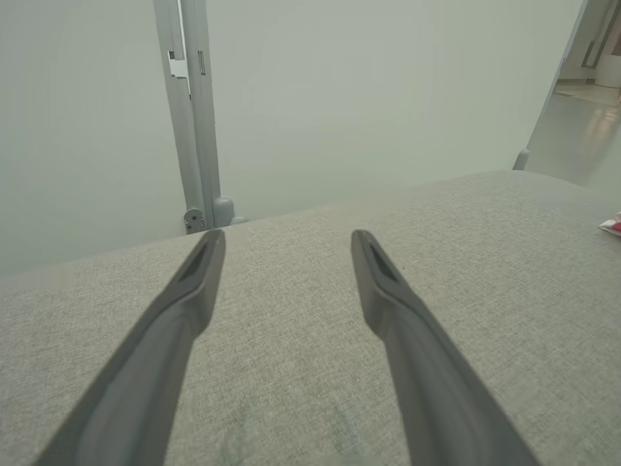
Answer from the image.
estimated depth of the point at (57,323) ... 19 centimetres
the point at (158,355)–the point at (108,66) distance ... 50 centimetres
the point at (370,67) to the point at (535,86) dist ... 57 centimetres
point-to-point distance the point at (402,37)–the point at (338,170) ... 29 centimetres
